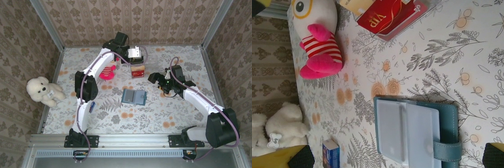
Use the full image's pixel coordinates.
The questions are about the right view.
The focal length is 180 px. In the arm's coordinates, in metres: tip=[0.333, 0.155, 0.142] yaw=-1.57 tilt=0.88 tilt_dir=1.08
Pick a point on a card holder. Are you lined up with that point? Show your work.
Card holder: at (451, 117)
Where the gripper would land if lowered vertically: (488, 112)
Offset right in the picture ≈ -0.038 m
Offset up in the picture ≈ -0.009 m
Picture right, in the arm's axes = (cos(yaw), sin(yaw)) = (cos(-1.57), sin(-1.57)) = (0.001, -1.000)
Picture up, in the arm's axes = (-sin(yaw), cos(yaw)) = (1.000, 0.001)
Move = offset right × picture right + offset up × picture up = -0.038 × (0.001, -1.000) + (-0.009) × (1.000, 0.001) = (-0.009, 0.038) m
New position = tip + move = (0.333, 0.155) + (-0.009, 0.038) = (0.324, 0.193) m
Length of the move = √((-0.009)² + 0.038²) = 0.039 m
Lined up (within 0.02 m)? 0.039 ≥ 0.02, so no
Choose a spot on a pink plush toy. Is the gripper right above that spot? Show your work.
Pink plush toy: at (319, 36)
Where the gripper would land if lowered vertically: (488, 112)
Offset right in the picture ≈ -0.282 m
Offset up in the picture ≈ 0.118 m
Picture right, in the arm's axes = (cos(yaw), sin(yaw)) = (cos(-1.57), sin(-1.57)) = (0.001, -1.000)
Picture up, in the arm's axes = (-sin(yaw), cos(yaw)) = (1.000, 0.001)
Move = offset right × picture right + offset up × picture up = -0.282 × (0.001, -1.000) + 0.118 × (1.000, 0.001) = (0.118, 0.282) m
New position = tip + move = (0.333, 0.155) + (0.118, 0.282) = (0.451, 0.437) m
Length of the move = √(0.118² + 0.282²) = 0.306 m
Lined up (within 0.02 m)? 0.306 ≥ 0.02, so no
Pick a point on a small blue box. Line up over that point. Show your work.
Small blue box: at (332, 157)
Where the gripper would land if lowered vertically: (488, 112)
Offset right in the picture ≈ -0.358 m
Offset up in the picture ≈ -0.163 m
Picture right, in the arm's axes = (cos(yaw), sin(yaw)) = (cos(-1.57), sin(-1.57)) = (0.001, -1.000)
Picture up, in the arm's axes = (-sin(yaw), cos(yaw)) = (1.000, 0.001)
Move = offset right × picture right + offset up × picture up = -0.358 × (0.001, -1.000) + (-0.163) × (1.000, 0.001) = (-0.163, 0.358) m
New position = tip + move = (0.333, 0.155) + (-0.163, 0.358) = (0.170, 0.513) m
Length of the move = √((-0.163)² + 0.358²) = 0.393 m
Lined up already (within 0.02 m)? 0.393 ≥ 0.02, so no
